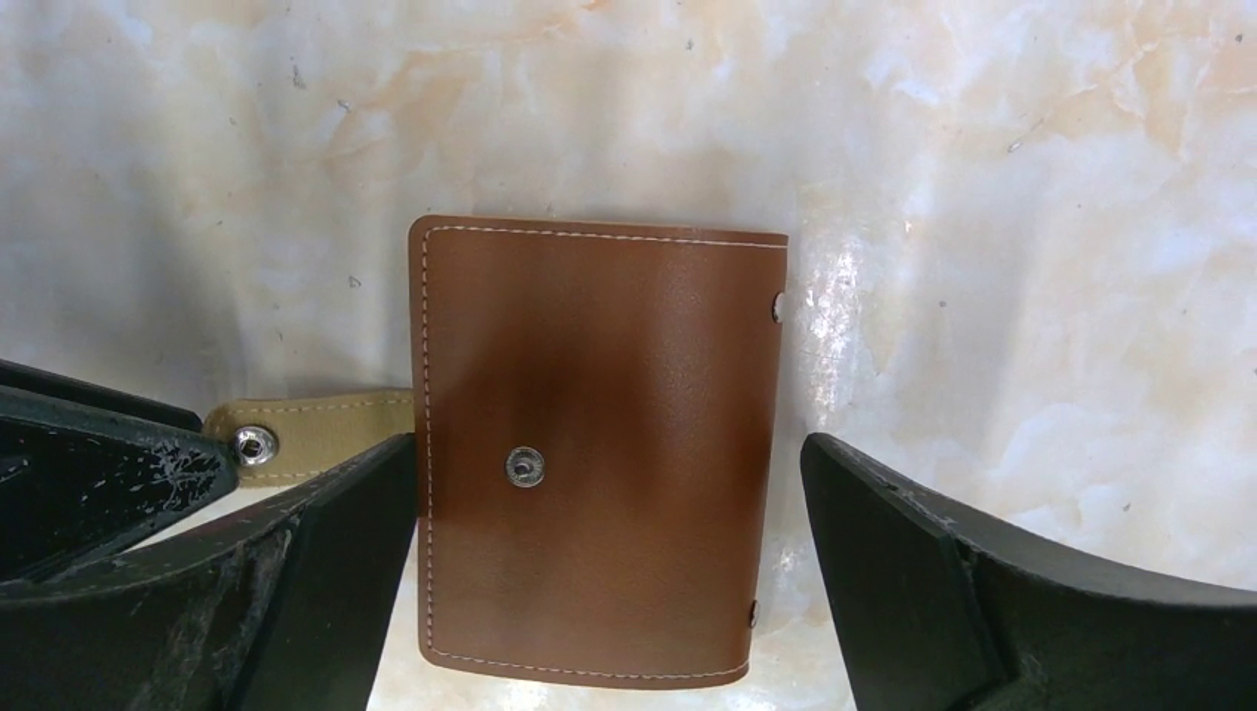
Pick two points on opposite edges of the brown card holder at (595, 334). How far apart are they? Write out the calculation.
Physical span ≈ 7.6 cm
Edges: (420, 446), (766, 463)
Span in the image = sqrt((766 - 420)^2 + (463 - 446)^2) = 346 px
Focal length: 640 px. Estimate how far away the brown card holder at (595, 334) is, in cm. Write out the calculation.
Distance from the camera = focal length * physical span / span in the image = 640 * 7.6 / 346 = 14.1 cm
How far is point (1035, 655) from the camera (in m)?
0.07
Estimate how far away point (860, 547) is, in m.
0.11
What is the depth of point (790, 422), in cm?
15.4
